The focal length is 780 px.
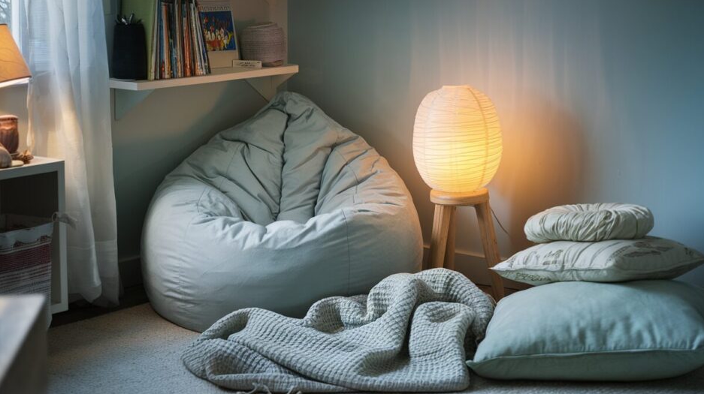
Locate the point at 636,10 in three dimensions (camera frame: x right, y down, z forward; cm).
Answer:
(98, -64, 270)

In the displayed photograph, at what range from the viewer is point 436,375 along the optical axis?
2.14m

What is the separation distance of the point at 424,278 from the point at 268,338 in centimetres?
58

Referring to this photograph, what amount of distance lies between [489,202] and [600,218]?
2.34ft

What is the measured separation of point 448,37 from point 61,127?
151 centimetres

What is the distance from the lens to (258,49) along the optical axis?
129 inches

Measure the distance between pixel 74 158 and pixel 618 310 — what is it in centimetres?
173

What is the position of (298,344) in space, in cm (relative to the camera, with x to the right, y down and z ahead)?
(-15, 42, 223)

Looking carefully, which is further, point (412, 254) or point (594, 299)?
point (412, 254)

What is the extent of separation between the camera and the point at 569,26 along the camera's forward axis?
9.30ft

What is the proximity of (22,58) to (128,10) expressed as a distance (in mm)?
631

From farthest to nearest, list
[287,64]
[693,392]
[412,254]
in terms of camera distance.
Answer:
[287,64] → [412,254] → [693,392]

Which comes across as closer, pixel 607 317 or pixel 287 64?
pixel 607 317

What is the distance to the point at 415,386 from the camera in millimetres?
2105

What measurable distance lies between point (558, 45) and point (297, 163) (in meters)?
1.09

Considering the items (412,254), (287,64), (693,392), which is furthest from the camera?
(287,64)

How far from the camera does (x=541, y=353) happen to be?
211cm

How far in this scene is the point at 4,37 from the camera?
7.20 feet

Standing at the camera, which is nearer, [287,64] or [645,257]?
[645,257]

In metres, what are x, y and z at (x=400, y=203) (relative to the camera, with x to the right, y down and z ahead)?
(0.18, 0.02, 2.82)

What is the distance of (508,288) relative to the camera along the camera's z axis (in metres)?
3.12

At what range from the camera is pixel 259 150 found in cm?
311

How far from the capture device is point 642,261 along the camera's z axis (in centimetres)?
228
